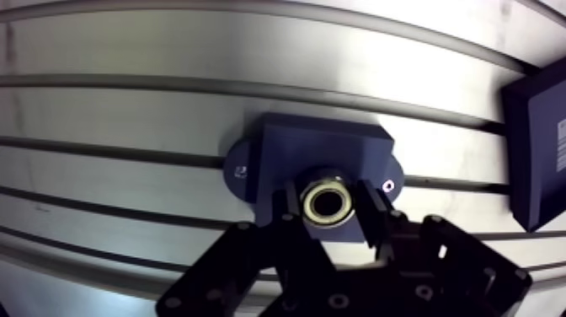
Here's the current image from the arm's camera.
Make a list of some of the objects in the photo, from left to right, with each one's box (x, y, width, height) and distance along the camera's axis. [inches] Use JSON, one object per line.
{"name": "dark blue plastic block", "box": [224, 114, 179, 127], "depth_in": 7.0}
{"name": "dark blue plastic block", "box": [501, 60, 65, 172], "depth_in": 6.2}

